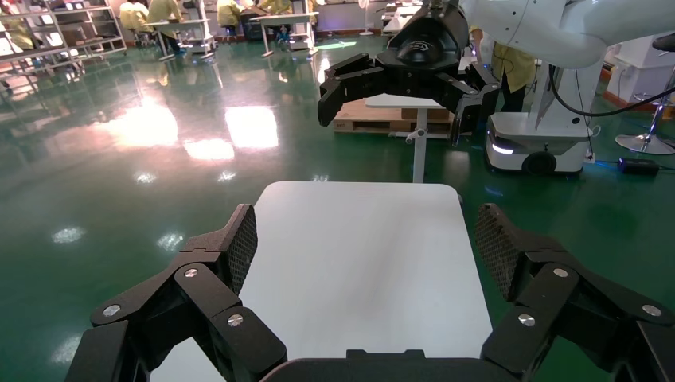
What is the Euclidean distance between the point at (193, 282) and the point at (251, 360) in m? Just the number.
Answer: 0.037
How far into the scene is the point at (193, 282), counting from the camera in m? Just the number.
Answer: 0.101
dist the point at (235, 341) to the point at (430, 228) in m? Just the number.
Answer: 0.698
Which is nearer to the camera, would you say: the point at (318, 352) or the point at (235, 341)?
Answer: point at (235, 341)
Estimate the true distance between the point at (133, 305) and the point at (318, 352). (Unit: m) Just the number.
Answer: 0.465
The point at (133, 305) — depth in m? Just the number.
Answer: 0.094
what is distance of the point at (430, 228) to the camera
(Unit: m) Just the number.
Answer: 0.742
